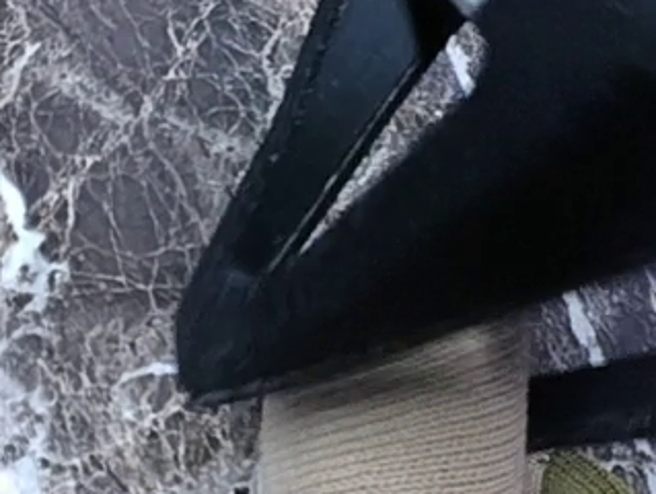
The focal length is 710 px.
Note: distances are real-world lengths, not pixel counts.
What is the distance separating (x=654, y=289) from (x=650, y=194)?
0.438 feet

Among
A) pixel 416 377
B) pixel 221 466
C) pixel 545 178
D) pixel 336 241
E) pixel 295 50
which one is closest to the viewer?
pixel 545 178

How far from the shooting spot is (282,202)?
3.47 inches

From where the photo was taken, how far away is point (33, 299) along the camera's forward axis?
0.12 meters

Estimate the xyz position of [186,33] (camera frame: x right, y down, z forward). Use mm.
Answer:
(-34, -50, 161)

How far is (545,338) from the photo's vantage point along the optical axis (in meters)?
0.15

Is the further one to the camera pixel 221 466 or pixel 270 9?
pixel 270 9

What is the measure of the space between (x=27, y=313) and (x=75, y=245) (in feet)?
0.05

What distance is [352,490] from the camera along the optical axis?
0.279ft

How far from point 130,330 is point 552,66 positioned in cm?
9.5

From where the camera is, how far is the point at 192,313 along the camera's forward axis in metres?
0.09

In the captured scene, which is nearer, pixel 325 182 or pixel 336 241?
pixel 336 241

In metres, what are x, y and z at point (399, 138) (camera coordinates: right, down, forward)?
(0.017, -0.025, 0.163)

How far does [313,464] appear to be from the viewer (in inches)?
3.51

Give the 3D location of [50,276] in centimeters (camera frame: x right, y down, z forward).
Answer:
(-5.0, 0.5, 12.2)

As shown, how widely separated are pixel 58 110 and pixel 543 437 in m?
0.11

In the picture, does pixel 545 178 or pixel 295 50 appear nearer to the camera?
pixel 545 178

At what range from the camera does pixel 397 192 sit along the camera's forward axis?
0.06 metres

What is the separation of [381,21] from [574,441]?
6.3 cm

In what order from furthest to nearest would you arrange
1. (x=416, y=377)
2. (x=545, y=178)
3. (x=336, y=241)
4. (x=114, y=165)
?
(x=114, y=165)
(x=416, y=377)
(x=336, y=241)
(x=545, y=178)

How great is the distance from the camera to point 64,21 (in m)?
0.15

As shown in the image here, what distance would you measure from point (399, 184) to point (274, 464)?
5.1 centimetres

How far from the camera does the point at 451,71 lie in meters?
0.18
